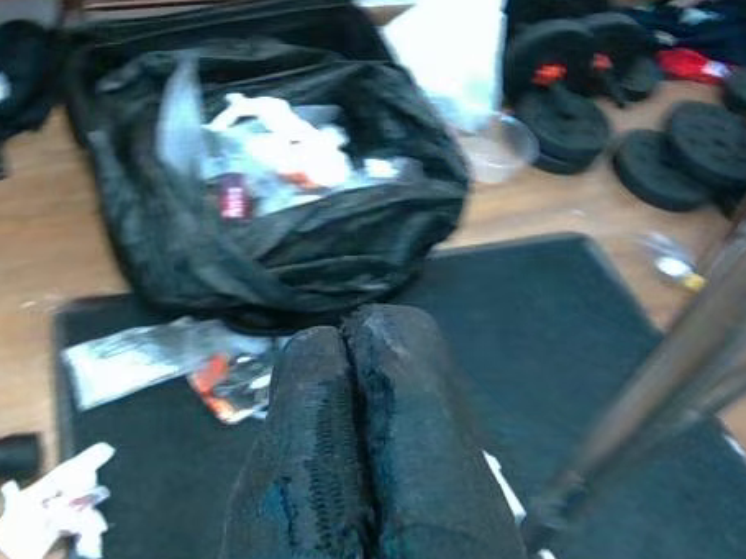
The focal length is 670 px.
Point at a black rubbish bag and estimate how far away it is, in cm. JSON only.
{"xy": [295, 266], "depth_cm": 83.8}
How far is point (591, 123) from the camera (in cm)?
131.1
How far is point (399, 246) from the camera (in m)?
0.911
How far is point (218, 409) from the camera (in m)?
0.850
